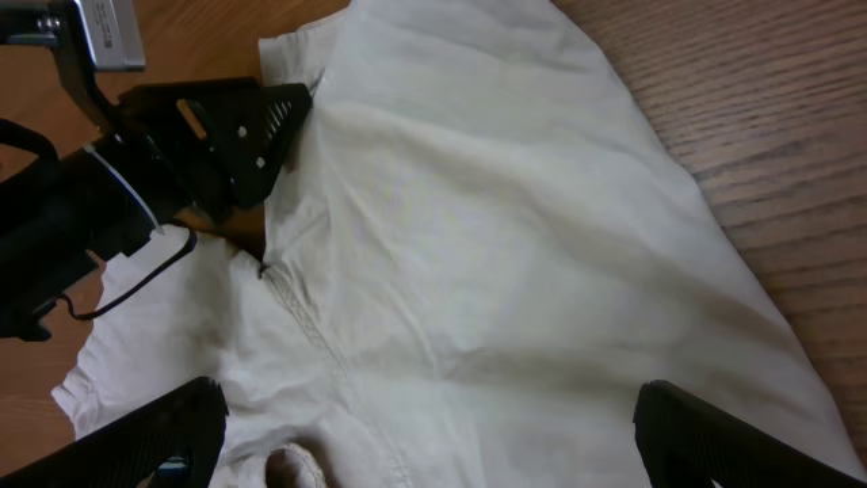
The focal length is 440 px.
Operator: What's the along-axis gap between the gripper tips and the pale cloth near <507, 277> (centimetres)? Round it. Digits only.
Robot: 14
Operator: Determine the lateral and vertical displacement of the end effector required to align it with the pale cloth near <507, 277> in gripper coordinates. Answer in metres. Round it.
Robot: 0.04 to the right; 0.05 down
